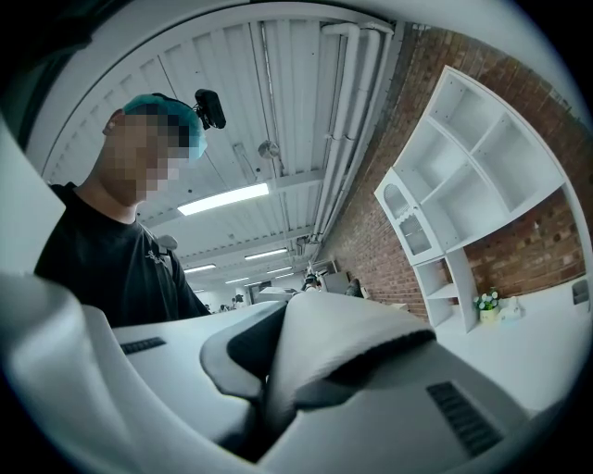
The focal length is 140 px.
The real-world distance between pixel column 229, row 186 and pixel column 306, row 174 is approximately 1.2 metres.
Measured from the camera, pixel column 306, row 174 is 2.0 metres away.
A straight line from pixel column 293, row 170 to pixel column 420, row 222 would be 1.8 metres long.
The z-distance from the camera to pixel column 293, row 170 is 2.0 metres.
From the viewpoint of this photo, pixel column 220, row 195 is 1.5 metres away.
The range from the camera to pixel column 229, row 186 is 1.9 metres.
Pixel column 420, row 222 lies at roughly 0.7 metres from the camera.
